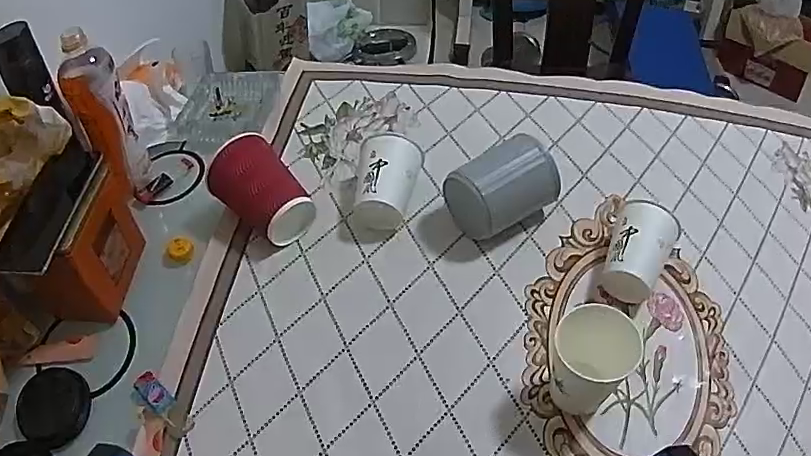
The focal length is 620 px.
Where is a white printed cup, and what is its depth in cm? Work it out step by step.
Position in the image: (597, 342)
Opposite edges: (551, 392), (627, 315)
Apparent size = √((627 - 551)² + (392 - 315)²) = 108 px
Real size ≈ 9.1 cm
Depth = focal length × real size / apparent size = 620 × 9.1 / 108 = 52.2 cm
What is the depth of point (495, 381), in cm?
55.8
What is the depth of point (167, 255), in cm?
66.9
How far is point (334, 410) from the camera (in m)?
0.547
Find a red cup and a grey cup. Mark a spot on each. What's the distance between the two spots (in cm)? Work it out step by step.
Red cup: at (247, 175), depth ≈ 63.4 cm
Grey cup: at (514, 180), depth ≈ 61.5 cm
Offset in the image plane ≈ 27.8 cm
Depth offset = 63.4 - 61.5 = 1.9 cm
Total distance = √(offset in the image plane² + depth offset²) = √(27.8² + 1.9²) = 27.9 cm
